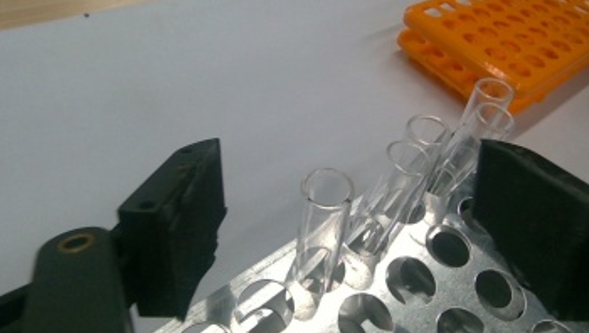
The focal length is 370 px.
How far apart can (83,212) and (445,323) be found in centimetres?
19.7

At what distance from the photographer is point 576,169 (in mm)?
272

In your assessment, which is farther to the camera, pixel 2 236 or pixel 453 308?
pixel 2 236

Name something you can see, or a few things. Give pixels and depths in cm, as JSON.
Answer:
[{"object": "metal rack", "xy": [424, 308], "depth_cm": 12.3}]

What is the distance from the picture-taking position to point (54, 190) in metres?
0.221

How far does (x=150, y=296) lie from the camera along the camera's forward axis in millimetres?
74

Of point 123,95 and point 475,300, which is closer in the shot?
point 475,300

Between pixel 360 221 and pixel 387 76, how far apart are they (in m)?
0.214

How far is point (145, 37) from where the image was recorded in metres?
0.323

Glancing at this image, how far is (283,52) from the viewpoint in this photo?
32.7 cm

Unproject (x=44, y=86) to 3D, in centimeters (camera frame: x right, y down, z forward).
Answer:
(-18.5, -5.9, 27.4)

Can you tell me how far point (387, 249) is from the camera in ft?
0.444

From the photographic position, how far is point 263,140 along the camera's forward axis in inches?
10.28

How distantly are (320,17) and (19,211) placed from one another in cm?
30.1

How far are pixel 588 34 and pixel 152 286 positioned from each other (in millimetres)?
406

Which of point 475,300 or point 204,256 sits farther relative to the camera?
point 475,300

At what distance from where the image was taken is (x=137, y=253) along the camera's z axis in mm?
71

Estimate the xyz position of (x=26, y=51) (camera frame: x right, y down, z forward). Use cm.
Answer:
(-21.4, -9.2, 29.5)
